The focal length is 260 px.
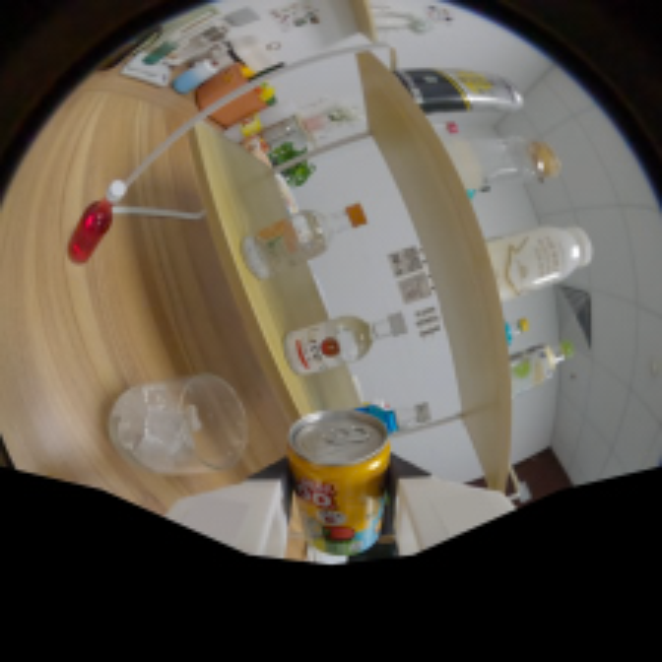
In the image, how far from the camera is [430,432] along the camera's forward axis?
7.326ft

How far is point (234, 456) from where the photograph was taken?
145 mm

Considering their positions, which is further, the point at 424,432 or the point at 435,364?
the point at 424,432

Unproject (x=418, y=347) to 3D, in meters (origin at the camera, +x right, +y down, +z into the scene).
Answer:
(0.712, 0.118, 2.031)

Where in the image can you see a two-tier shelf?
[444, 252]

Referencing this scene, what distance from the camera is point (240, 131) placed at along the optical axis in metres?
0.51

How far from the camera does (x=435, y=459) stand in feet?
7.58

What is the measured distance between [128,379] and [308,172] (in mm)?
1353

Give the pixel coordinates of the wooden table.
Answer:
[60, 326]

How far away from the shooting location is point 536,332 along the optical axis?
5.877 feet

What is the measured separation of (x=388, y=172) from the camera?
168.6 centimetres

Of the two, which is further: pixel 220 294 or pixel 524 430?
pixel 524 430

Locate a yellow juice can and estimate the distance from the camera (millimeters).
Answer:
(338,480), 91 millimeters

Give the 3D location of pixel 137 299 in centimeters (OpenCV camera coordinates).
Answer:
(-22.1, -3.8, 23.2)

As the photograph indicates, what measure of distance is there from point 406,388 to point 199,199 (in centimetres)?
211.0

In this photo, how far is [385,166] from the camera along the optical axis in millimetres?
1673

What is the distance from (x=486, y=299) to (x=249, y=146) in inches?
25.97

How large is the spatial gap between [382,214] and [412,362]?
3.983 ft

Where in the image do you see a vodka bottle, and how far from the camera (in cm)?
(332, 344), 19.6 cm

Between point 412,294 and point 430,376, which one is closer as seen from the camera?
point 412,294

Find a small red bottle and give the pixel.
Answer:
[90, 231]

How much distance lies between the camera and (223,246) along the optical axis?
0.17m
